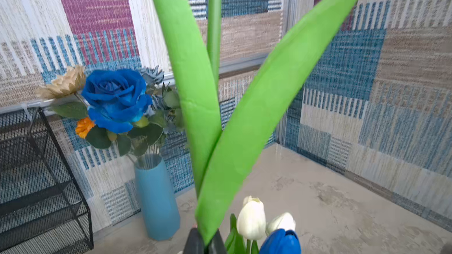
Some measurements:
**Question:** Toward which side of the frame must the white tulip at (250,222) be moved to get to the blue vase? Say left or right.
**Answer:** Left

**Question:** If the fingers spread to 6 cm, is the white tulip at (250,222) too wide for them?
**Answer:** No

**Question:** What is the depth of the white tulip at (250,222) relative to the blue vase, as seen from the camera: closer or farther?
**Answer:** Closer

